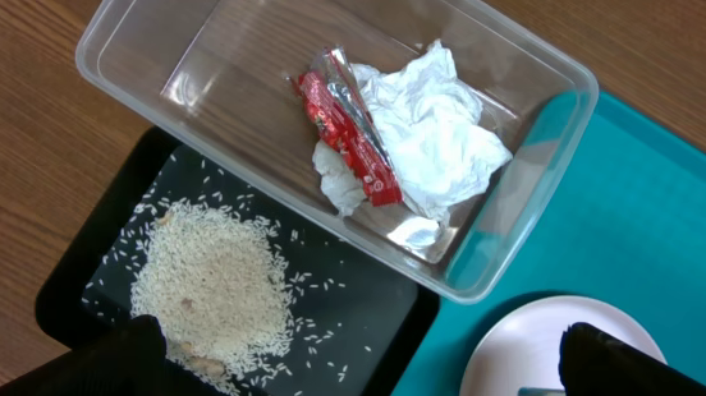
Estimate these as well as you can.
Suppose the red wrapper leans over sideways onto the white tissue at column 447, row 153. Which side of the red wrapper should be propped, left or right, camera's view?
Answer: right
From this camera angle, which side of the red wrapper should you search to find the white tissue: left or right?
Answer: right
